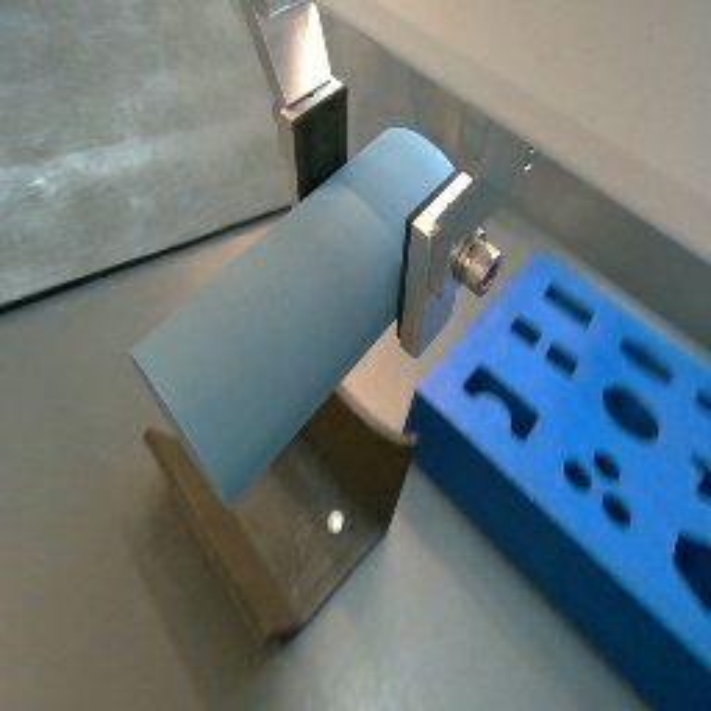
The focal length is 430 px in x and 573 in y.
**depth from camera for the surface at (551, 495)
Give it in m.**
0.266 metres

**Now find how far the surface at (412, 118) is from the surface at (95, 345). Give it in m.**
0.487 metres

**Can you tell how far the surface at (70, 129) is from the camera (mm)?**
370 millimetres

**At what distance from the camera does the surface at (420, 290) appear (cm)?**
12.1 centimetres

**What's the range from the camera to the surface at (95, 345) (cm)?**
33.6 centimetres

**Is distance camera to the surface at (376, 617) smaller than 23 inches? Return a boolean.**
True

